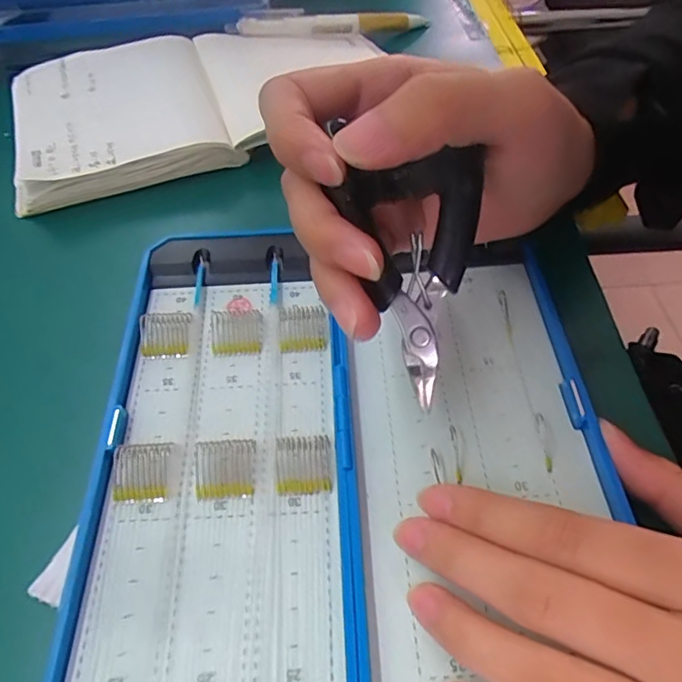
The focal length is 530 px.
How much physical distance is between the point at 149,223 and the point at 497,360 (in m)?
0.215

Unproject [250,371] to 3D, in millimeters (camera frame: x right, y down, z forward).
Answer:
(-37, 12, 217)

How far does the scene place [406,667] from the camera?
155 mm

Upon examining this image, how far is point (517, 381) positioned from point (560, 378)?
0.016 meters

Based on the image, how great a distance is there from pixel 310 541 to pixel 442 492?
0.047 meters

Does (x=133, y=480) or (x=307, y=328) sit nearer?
(x=133, y=480)

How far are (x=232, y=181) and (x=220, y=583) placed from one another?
0.229 meters

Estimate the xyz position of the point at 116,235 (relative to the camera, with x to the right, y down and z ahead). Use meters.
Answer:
(-0.131, -0.062, 0.307)

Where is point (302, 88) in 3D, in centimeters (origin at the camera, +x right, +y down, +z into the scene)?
(-1.2, -7.7, 16.1)

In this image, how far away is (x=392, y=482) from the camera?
188 millimetres

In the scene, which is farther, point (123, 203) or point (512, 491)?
point (123, 203)

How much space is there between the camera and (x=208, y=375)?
216 millimetres

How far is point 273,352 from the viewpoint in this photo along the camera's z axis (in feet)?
0.726

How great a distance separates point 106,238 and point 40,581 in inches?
7.71

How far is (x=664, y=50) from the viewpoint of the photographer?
0.783 ft

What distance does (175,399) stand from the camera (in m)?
0.210

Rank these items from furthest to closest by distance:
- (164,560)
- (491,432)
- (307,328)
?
1. (307,328)
2. (491,432)
3. (164,560)

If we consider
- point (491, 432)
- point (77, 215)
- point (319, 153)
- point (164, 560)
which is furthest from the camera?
point (77, 215)

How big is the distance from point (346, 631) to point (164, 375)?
118mm

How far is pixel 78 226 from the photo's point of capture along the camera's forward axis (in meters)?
0.302

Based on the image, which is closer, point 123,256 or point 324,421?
point 324,421

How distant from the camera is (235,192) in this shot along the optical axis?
31.7 centimetres

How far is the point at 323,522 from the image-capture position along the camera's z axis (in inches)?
7.09
